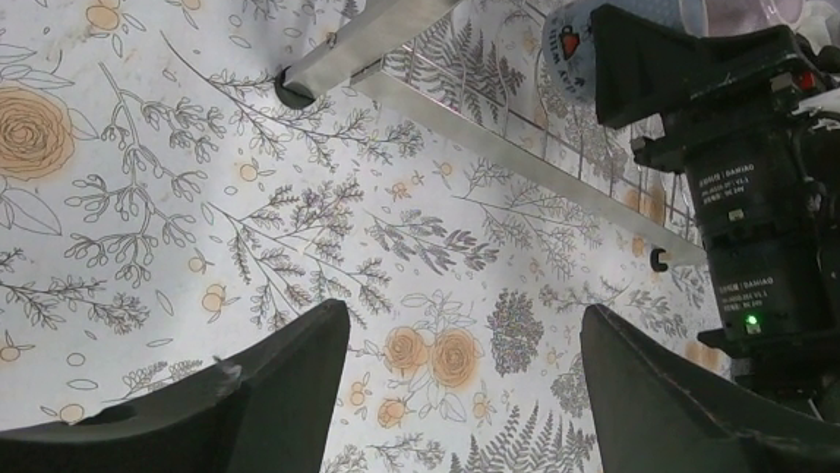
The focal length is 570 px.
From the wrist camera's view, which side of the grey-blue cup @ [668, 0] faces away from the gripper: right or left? Right.
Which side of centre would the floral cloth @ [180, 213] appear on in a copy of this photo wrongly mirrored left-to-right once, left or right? Right.
